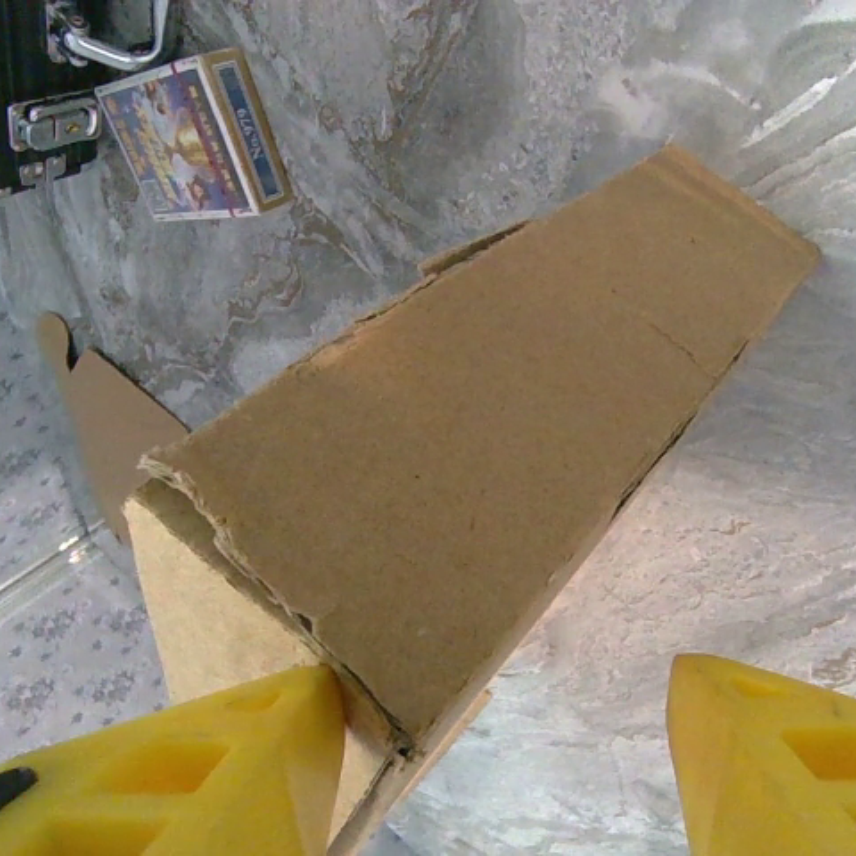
The small printed card stays put while the paper box at [380, 518] is moved to it. Is that move closer to the camera or farther from the camera?
Farther.
Compared with the paper box at [380, 518], is the small printed card on the right or the left in the picture?
Left.
To reach the paper box at [380, 518] in this image, which way should the small printed card go vertically?
Down.
